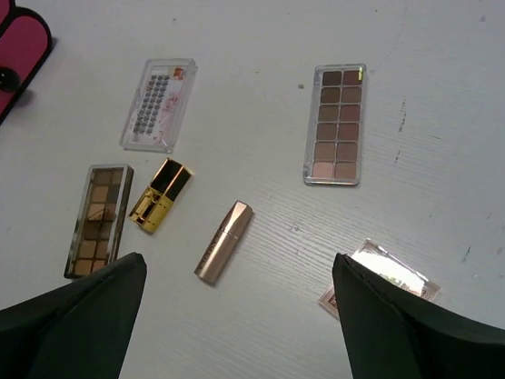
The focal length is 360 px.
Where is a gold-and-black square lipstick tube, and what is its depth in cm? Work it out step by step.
Position in the image: (153, 206)
Edges: (140, 226), (180, 164)
Size in the image = sqrt((180 - 140)^2 + (226 - 164)^2) = 74 px
Real size ≈ 7.4 cm
Distance = focal length * real size / size in the image = 360 * 7.4 / 74 = 36.0 cm
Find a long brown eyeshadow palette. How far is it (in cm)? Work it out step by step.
Position in the image: (337, 109)
Edges: (309, 122), (361, 126)
Size in the image = sqrt((361 - 309)^2 + (126 - 122)^2) = 52 px
Real size ≈ 5.2 cm
Distance = focal length * real size / size in the image = 360 * 5.2 / 52 = 36.0 cm
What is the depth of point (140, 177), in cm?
39.4
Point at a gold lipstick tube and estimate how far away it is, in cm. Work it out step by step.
Position in the image: (223, 243)
Edges: (202, 280), (246, 204)
Size in the image = sqrt((246 - 202)^2 + (280 - 204)^2) = 88 px
Real size ≈ 8.1 cm
Distance = focal length * real size / size in the image = 360 * 8.1 / 88 = 33.1 cm
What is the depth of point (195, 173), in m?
0.378
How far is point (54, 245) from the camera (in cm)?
39.5
